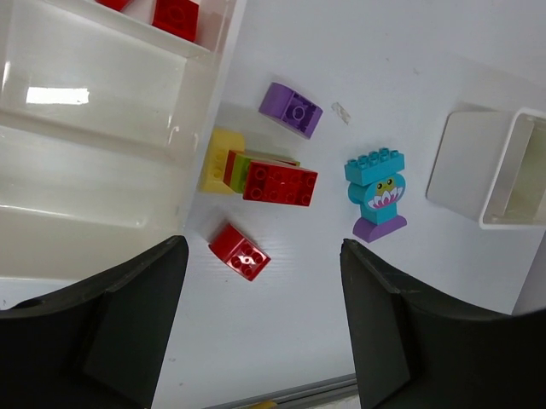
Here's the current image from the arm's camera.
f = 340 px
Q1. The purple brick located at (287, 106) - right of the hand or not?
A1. yes

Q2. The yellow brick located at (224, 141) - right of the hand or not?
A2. no

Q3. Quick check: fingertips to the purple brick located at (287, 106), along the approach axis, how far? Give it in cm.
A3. That'd be 19.4 cm.

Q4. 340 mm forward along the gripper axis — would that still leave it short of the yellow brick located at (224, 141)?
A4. no

